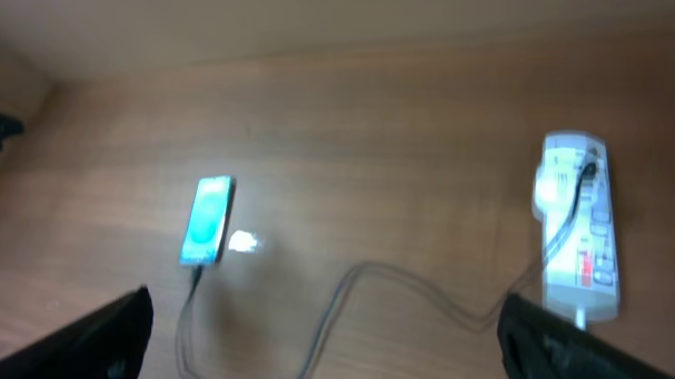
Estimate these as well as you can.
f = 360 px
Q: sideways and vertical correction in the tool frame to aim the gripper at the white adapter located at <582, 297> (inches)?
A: Right 10.4 in and down 7.7 in
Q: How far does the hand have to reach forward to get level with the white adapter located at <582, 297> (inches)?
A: ~8.5 in
